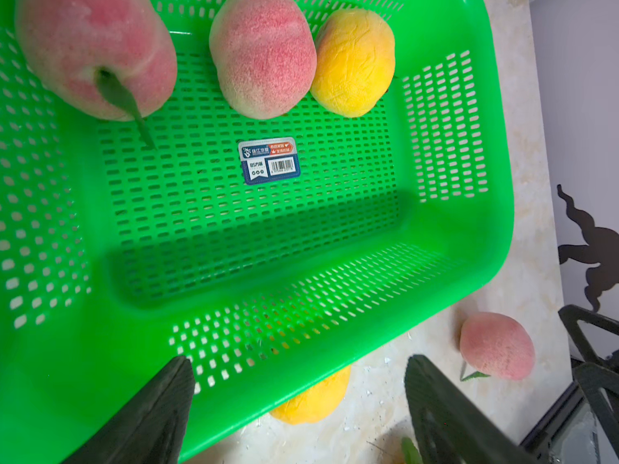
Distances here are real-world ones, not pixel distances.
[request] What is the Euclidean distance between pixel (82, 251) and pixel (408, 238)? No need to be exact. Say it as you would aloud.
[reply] Twenty-nine centimetres
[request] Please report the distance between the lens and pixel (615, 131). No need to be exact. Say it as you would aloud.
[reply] Fifty-two centimetres
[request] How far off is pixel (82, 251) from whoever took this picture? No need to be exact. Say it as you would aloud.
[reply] Fifteen centimetres
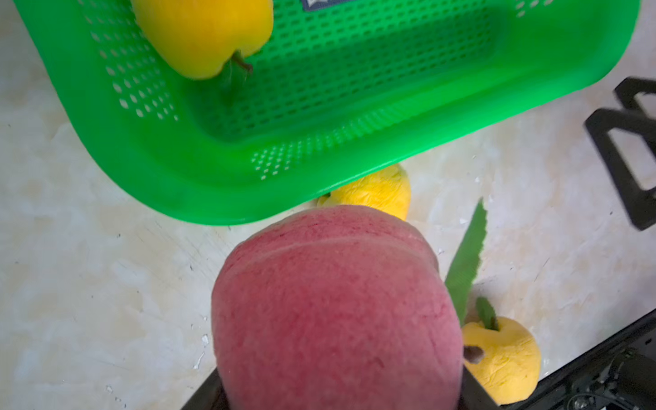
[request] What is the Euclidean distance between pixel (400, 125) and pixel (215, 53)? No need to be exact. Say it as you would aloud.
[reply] Twelve centimetres
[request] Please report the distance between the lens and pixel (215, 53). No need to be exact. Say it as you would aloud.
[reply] Eighteen centimetres
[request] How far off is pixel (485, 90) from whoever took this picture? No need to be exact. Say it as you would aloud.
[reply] Twenty-one centimetres
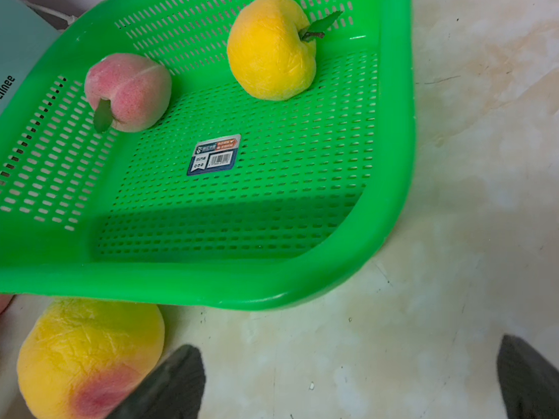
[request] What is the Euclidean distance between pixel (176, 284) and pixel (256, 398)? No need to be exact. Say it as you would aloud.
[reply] Eleven centimetres
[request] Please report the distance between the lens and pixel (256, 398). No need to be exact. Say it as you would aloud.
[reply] Twenty-three centimetres
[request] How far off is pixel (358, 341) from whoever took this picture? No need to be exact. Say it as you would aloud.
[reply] Twenty-one centimetres
